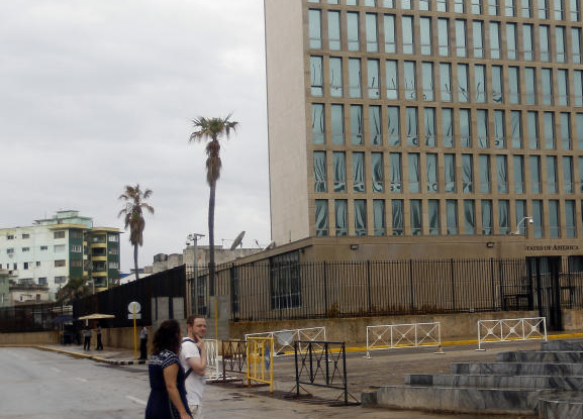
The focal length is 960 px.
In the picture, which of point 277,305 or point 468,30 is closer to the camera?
point 277,305

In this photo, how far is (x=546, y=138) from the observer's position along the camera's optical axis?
2792 inches

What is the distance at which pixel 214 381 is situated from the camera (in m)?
25.9

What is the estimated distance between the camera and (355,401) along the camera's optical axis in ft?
60.0

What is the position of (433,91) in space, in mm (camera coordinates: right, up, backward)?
(10150, 8423, -68121)

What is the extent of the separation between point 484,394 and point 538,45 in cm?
5906

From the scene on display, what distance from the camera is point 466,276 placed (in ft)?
143

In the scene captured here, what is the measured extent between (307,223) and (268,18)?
17.2 meters

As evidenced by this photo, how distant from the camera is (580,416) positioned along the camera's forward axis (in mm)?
13330

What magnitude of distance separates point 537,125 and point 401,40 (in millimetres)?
12304

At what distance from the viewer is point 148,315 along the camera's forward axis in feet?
159

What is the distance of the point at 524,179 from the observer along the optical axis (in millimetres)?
69949

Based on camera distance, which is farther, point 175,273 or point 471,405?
point 175,273

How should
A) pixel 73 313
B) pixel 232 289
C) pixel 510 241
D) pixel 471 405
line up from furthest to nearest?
pixel 73 313
pixel 510 241
pixel 232 289
pixel 471 405

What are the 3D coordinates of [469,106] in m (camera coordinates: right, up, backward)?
(12.83, 7.43, -68.91)

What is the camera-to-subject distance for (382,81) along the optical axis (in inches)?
2628

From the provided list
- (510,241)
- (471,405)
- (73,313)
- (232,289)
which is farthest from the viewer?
(73,313)

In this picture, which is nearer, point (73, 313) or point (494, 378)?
point (494, 378)

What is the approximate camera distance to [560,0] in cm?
7145

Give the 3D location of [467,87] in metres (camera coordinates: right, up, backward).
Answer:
(12.72, 8.84, -69.07)

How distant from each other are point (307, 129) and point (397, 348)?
3183cm

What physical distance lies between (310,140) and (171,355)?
56.5 metres

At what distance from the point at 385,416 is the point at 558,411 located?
321 cm
